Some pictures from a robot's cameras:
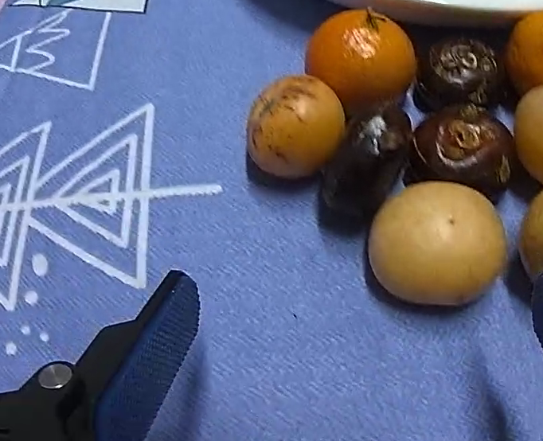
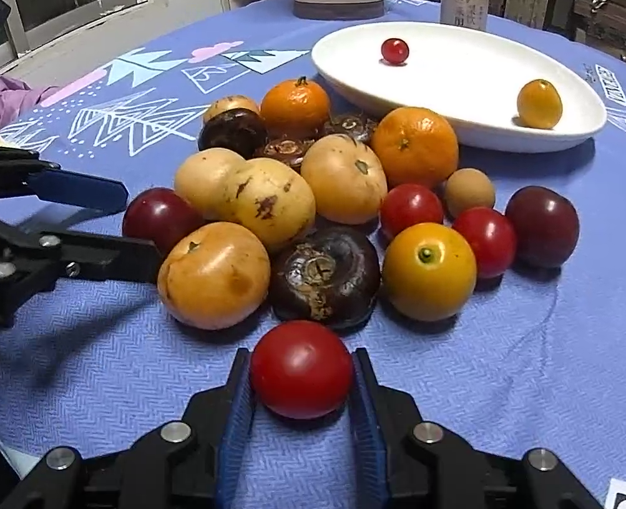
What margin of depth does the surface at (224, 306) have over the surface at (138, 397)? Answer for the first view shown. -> around 7.3 centimetres
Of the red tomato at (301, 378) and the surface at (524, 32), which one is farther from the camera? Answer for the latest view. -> the surface at (524, 32)
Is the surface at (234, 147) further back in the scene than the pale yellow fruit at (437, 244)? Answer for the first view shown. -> yes
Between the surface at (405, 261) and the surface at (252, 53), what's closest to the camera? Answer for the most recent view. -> the surface at (405, 261)
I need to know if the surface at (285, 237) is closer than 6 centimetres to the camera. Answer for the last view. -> no
